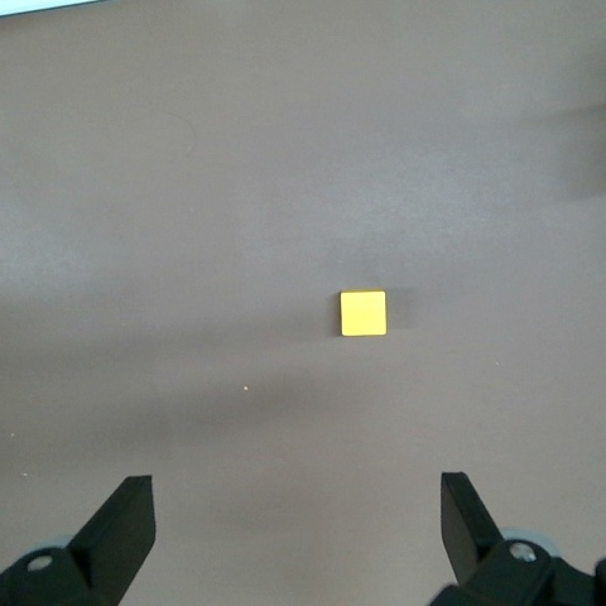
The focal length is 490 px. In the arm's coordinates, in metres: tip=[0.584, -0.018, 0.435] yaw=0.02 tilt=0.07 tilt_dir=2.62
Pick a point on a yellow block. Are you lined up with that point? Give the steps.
Yellow block: pixel (362, 313)
Spot straight below the gripper: (338, 323)
Offset right in the image ≈ 0.029 m
Offset up in the image ≈ 0.016 m
Image right, in the arm's axes = (cos(yaw), sin(yaw)) = (cos(0.02), sin(0.02)) = (1.000, 0.020)
Image up, in the arm's axes = (-sin(yaw), cos(yaw)) = (-0.020, 1.000)
Move = offset right × image right + offset up × image up = 0.029 × (1.000, 0.020) + 0.016 × (-0.020, 1.000) = (0.029, 0.017) m
New position = tip + move = (0.584, -0.018) + (0.029, 0.017) = (0.613, -0.001) m
Length of the move = √(0.029² + 0.017²) = 0.034 m
Lined up (within 0.02 m)? 0.034 ≥ 0.02, so no
